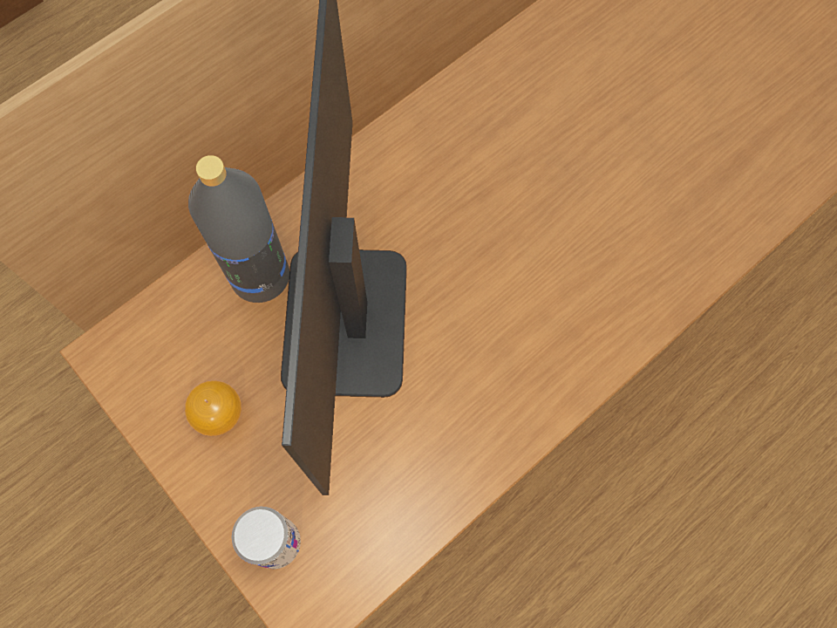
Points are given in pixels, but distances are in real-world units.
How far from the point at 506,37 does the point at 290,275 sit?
53.7 centimetres

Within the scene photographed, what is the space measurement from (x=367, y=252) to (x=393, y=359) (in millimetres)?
168

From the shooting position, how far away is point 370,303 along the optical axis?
118.2cm

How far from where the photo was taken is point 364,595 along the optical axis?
1.057 m

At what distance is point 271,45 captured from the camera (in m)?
1.456

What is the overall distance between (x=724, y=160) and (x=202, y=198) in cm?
79.7

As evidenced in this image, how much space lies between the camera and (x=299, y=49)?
1.520 meters

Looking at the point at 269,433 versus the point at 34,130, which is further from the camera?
the point at 34,130

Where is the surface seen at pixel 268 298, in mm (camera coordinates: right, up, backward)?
(-215, 22, -1186)

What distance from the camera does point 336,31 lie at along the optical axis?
0.931m

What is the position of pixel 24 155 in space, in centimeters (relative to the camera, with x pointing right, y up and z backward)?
(-59.5, 23.9, -124.7)

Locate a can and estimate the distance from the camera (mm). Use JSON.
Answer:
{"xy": [265, 538], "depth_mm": 963}

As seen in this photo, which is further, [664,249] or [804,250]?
[804,250]

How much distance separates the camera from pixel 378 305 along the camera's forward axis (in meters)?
1.180

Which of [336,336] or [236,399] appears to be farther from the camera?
[236,399]

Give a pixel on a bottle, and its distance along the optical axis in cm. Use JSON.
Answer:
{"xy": [238, 230], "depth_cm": 97.5}

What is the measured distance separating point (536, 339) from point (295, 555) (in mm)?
441

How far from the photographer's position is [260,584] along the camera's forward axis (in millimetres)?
1061

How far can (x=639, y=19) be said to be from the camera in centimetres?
136.2
